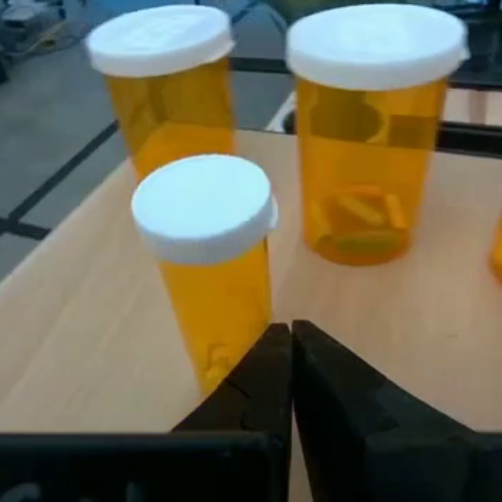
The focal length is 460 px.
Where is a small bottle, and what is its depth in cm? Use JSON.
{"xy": [159, 49], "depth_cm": 13.4}
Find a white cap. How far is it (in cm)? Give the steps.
Position in the image: (362, 47)
Opposite edges: (288, 47), (465, 47)
Apparent span = 465 - 288 = 177 px
Physical span: about 4.3 cm
Depth = focal length * physical span / apparent span = 460 * 4.3 / 177 = 11.2 cm
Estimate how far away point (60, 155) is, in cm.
220.7
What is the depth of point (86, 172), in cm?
208.0
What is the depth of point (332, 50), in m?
0.11
